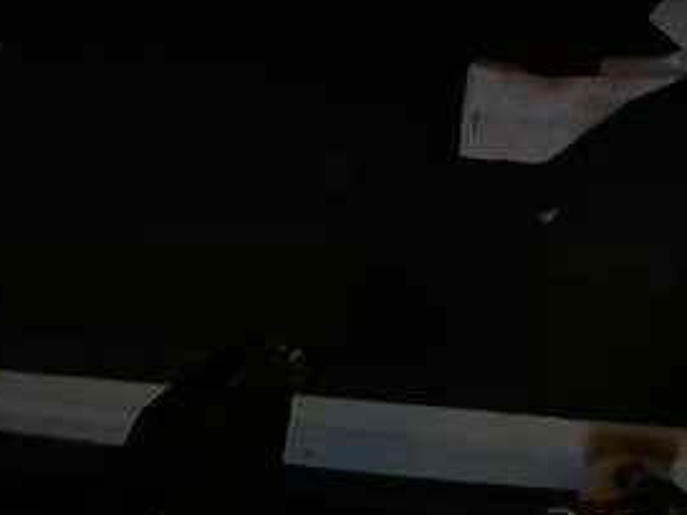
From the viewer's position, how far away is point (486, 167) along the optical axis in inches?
22.19

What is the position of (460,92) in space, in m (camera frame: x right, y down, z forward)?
(0.063, -0.088, 0.546)

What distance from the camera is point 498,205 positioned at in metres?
0.568

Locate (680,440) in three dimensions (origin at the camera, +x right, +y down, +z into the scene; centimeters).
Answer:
(21.3, 11.7, 63.8)

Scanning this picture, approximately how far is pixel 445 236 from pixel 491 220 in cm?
2.7

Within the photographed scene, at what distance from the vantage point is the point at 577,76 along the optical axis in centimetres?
53.6

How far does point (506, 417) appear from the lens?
64.0 cm

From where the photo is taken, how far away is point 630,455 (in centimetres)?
64.7

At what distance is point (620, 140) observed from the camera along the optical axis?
548 mm

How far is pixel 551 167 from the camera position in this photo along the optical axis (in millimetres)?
560

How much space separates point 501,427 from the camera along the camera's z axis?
0.643 metres

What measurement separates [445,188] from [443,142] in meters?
0.027

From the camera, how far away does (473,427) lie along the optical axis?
644 millimetres

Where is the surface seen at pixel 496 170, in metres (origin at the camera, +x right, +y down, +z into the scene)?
(0.085, -0.048, 0.564)
